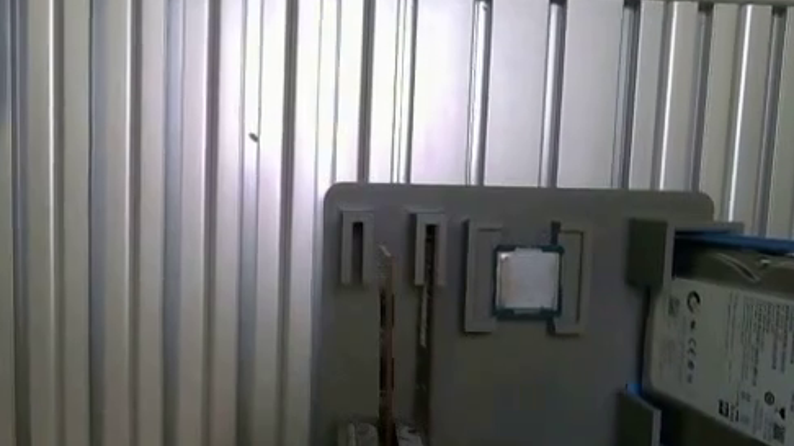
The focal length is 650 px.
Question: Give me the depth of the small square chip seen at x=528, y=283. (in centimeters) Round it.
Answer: 33 centimeters

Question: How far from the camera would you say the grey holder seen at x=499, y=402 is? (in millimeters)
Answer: 343 millimeters

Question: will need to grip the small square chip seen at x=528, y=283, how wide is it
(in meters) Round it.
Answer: 0.03 meters

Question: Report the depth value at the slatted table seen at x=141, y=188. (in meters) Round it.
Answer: 0.34 meters

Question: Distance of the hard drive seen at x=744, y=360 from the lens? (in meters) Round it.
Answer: 0.26 meters

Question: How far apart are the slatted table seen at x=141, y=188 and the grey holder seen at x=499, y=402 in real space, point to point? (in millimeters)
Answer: 220 millimeters

